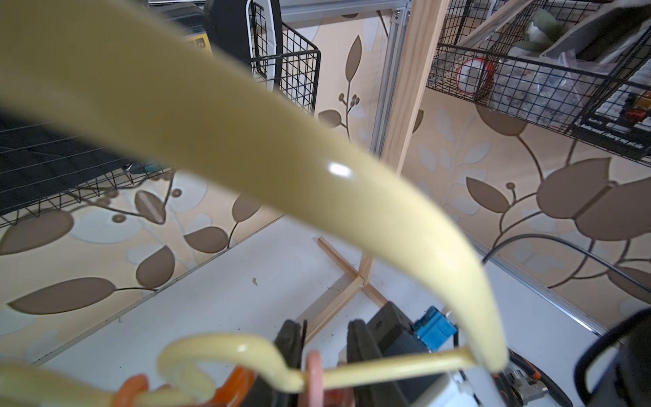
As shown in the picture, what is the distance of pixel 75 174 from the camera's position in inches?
6.97

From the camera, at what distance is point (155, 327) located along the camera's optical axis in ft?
1.39

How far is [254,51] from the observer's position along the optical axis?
0.939 feet

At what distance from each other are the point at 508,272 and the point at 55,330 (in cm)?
89.0

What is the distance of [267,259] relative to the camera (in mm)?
519

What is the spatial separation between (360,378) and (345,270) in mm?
443

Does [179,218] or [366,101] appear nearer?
[179,218]

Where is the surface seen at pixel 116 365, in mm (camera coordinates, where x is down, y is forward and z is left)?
(259, 384, 354)

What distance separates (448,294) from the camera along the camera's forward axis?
2.40 inches

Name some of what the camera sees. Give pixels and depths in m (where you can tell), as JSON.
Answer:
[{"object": "pink clip", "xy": [313, 367], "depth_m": 0.066}, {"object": "clothes hanger", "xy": [281, 141]}]

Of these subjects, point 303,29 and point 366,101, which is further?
point 366,101

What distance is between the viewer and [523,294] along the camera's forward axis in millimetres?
470

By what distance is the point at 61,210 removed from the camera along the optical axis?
31.7cm

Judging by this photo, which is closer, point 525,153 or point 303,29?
point 303,29

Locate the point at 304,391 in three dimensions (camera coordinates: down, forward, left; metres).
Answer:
(0.051, 0.065, 0.006)

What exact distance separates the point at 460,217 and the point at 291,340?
681 mm

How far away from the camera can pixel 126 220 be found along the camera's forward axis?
0.38 m

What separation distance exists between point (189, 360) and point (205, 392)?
0.99 inches
